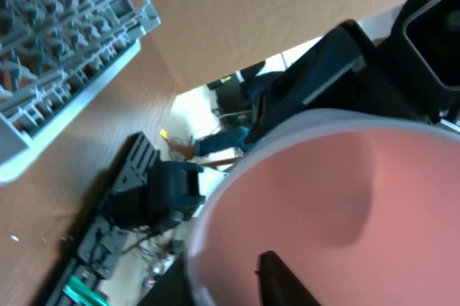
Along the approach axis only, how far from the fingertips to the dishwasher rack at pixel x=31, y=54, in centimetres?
35.4
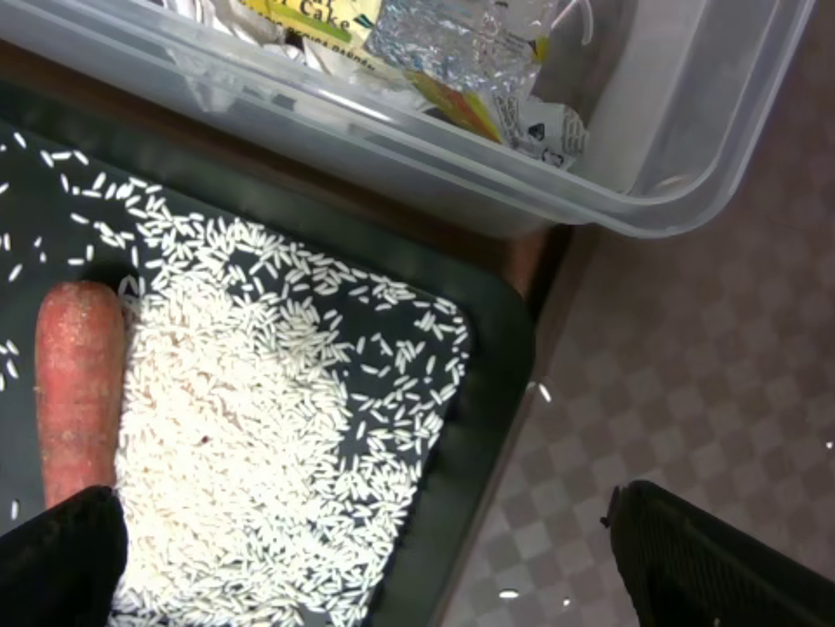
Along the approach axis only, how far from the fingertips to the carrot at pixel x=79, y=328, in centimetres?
8.9
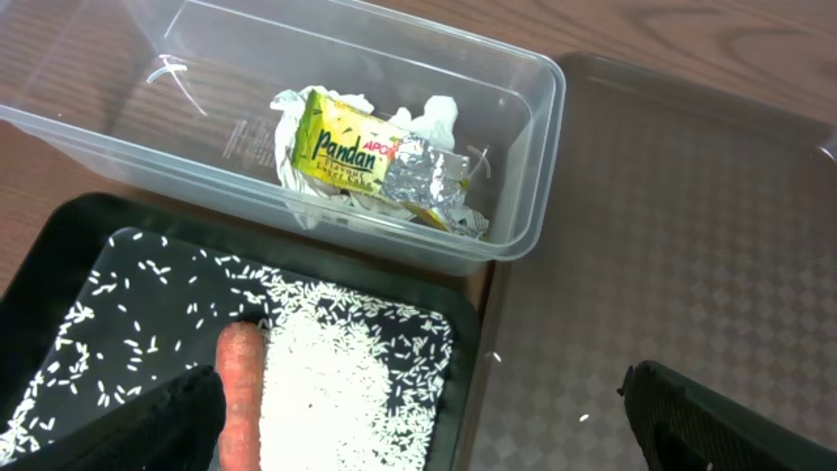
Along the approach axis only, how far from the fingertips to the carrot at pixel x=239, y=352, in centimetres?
12.5
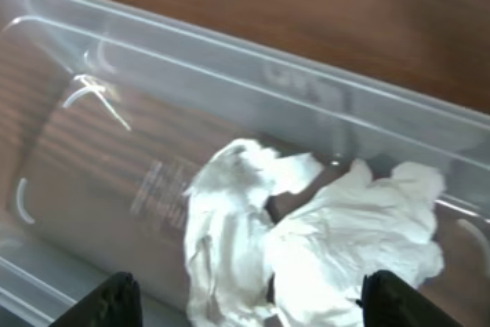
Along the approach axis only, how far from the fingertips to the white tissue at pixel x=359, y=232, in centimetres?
11.0
